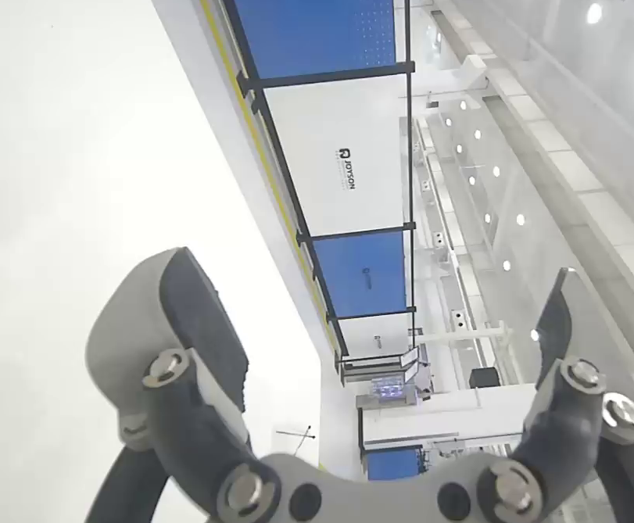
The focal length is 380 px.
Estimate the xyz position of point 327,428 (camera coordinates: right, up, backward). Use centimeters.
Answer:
(11.7, -163.2, -349.9)

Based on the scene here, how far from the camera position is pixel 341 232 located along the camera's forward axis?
116.97 inches

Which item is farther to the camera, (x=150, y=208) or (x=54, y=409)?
(x=150, y=208)

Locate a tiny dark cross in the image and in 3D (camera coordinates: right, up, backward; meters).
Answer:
[301, 435], at (-0.028, -0.370, -0.772)

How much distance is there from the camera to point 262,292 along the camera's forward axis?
0.620 metres

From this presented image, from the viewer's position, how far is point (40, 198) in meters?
0.253

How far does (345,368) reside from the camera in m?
4.068

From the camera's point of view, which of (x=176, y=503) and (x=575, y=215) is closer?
(x=176, y=503)

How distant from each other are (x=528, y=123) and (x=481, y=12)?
3212mm

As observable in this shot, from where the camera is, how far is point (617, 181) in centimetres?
412.3

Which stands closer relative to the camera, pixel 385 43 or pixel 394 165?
pixel 385 43

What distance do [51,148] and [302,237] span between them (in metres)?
2.793

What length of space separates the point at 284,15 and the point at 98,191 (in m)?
2.168

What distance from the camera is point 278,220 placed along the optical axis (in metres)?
2.725

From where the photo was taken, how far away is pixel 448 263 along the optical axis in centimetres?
653.4

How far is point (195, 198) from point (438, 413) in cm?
445.6

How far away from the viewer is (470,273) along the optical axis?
6.416 meters

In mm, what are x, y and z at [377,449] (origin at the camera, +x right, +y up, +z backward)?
(759, -2322, -4331)
